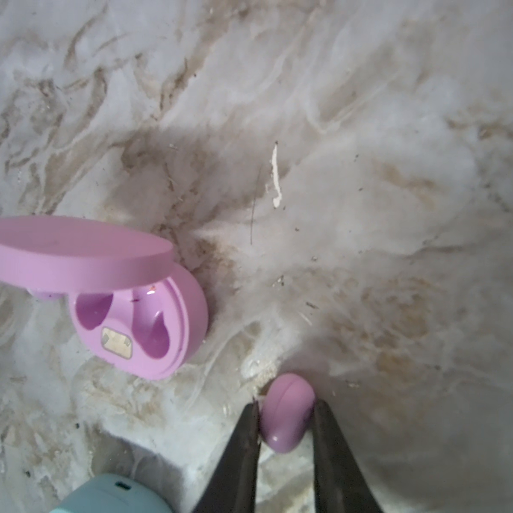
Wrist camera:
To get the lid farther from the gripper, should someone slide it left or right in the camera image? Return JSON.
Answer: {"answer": "left"}
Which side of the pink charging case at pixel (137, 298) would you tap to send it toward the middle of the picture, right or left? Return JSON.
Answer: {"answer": "left"}
